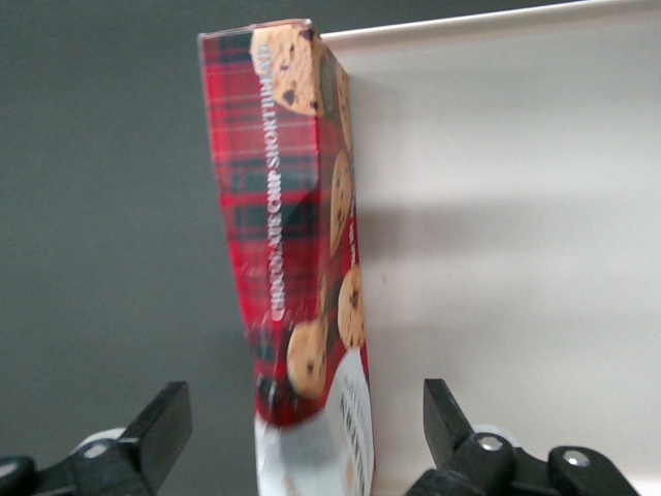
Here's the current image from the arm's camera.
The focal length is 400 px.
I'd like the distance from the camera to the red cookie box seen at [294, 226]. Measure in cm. 11.6 cm
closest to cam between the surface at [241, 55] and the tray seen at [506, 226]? the surface at [241, 55]
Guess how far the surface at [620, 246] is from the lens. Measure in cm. 19.7 cm
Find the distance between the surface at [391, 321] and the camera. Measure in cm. 21.7 cm
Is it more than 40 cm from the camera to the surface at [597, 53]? no
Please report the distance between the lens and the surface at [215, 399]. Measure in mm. 241 mm
